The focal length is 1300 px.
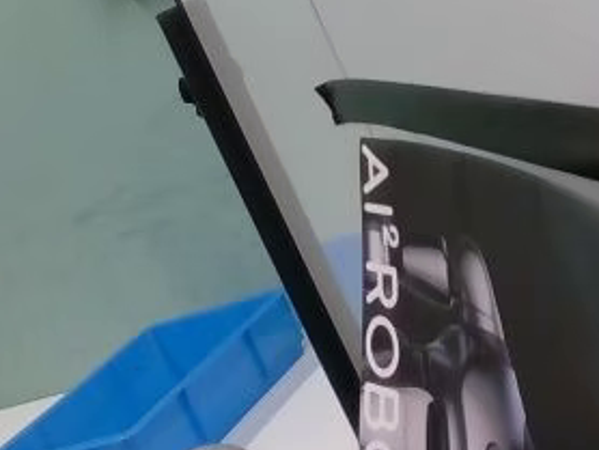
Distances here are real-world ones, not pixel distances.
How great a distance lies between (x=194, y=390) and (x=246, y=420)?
76 millimetres

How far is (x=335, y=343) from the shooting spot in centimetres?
80.0

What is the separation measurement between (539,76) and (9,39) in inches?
60.63

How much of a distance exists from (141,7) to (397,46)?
130.1 centimetres

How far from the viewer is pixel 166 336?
5.577 ft

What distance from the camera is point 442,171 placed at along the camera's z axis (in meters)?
0.304

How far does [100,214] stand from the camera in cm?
177.7

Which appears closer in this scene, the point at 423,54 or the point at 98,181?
the point at 423,54

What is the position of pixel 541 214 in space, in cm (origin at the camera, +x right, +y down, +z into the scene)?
(4.9, -0.2, 26.1)

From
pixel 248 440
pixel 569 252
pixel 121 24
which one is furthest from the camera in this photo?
pixel 121 24

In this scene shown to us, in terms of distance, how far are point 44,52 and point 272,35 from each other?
47.44 inches

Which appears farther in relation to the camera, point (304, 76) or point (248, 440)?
point (248, 440)

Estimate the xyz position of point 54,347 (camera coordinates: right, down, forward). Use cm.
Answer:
(-35.4, 17.8, 192.0)

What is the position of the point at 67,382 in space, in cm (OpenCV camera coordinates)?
(-33.9, 23.0, 193.6)

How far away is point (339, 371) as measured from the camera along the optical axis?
0.806 m

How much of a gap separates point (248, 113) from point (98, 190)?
40.31 inches

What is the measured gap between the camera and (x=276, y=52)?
0.559 m

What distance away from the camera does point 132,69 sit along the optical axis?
165.4 centimetres

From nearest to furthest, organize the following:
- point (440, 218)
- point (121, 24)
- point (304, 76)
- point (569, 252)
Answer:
point (569, 252) → point (440, 218) → point (304, 76) → point (121, 24)

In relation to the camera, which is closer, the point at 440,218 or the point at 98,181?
the point at 440,218

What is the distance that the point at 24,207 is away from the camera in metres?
1.829

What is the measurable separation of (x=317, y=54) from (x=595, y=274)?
23.1 centimetres

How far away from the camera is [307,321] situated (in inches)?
31.88
